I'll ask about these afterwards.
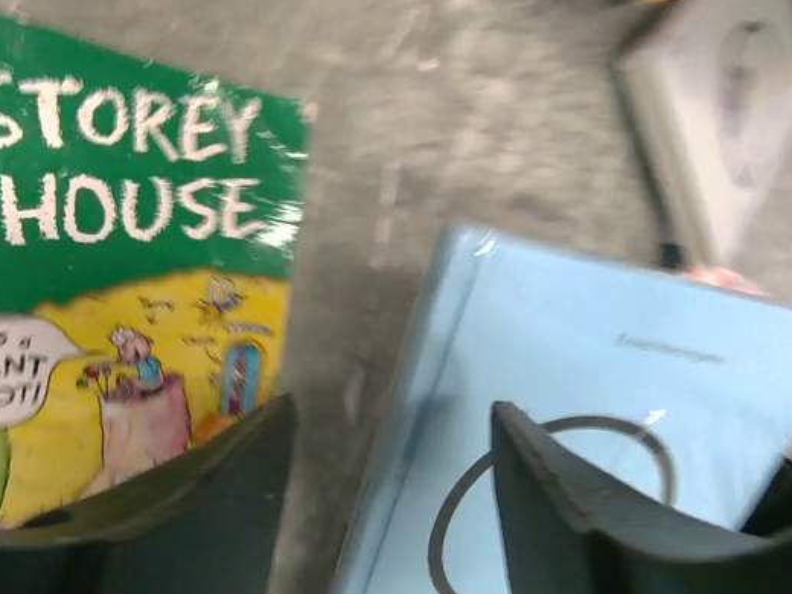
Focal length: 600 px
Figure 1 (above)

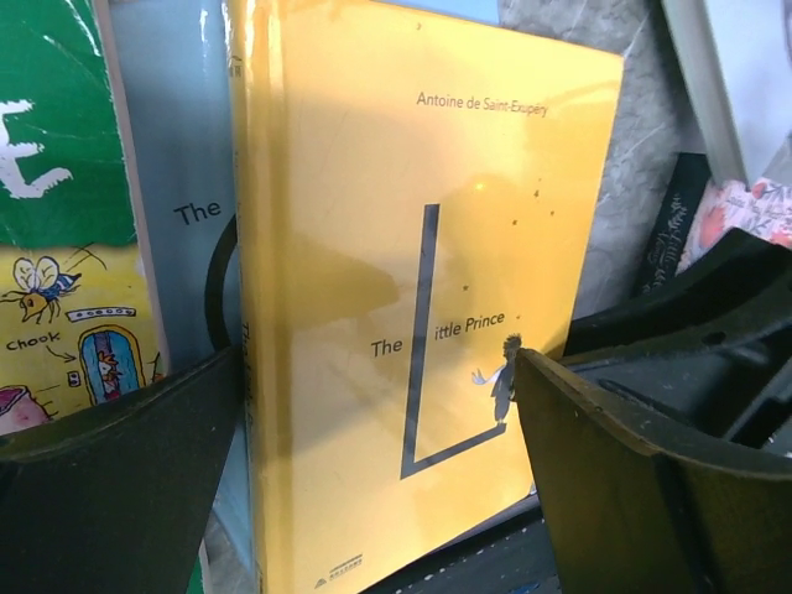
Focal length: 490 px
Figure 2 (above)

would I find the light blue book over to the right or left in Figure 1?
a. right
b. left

a.

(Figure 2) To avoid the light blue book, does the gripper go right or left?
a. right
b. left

a.

